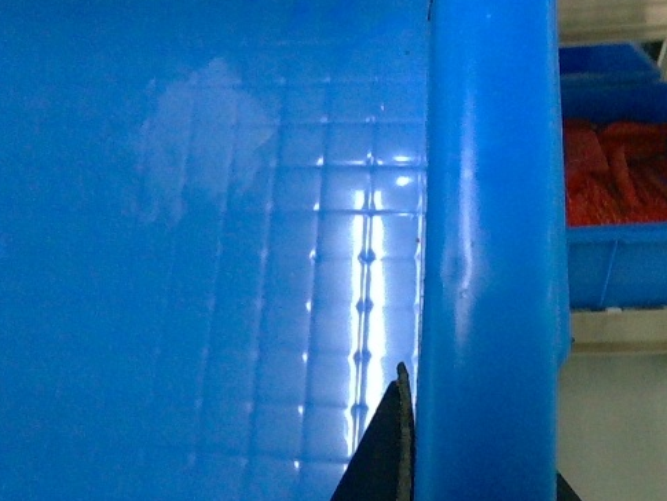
Query: What's the straight distance from the spot at pixel column 179, row 125 over to the spot at pixel column 106, row 408 (cm)?
Result: 12.8
Query: Any idea how far the spot at pixel column 76, row 467 is from the spot at pixel column 270, row 112 (cm)?
Result: 17.0
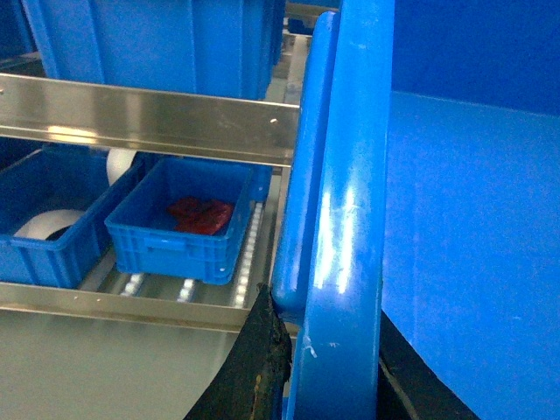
Query: What's the straight distance from the spot at pixel column 316, row 367 over to the spot at pixel column 248, row 402 (cm)?
Result: 1.4
Query: Any idea how far the spot at pixel column 122, row 178 is from the spot at pixel column 131, row 182 (cm)?
Result: 3.3
